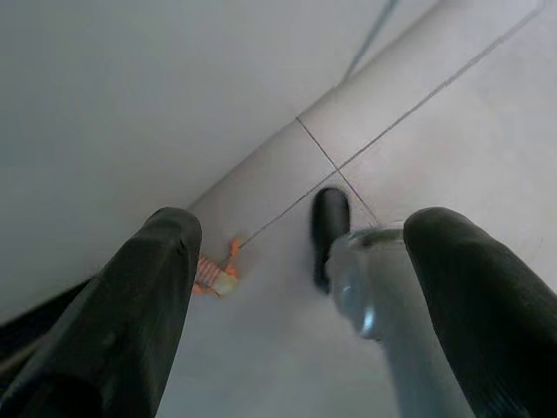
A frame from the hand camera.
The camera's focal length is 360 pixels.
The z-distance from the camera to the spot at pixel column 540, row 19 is 0.60 m.
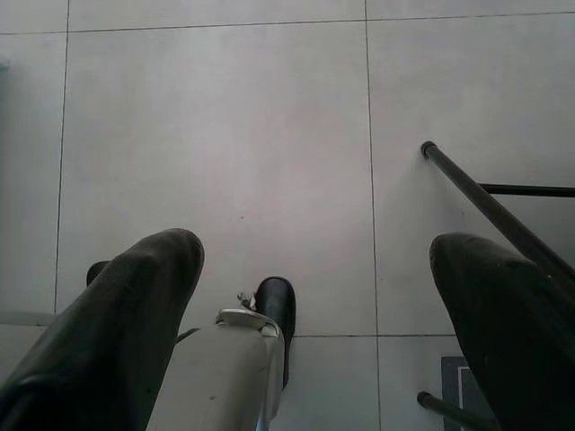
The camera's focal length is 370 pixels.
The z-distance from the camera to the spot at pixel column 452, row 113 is 0.64 m.
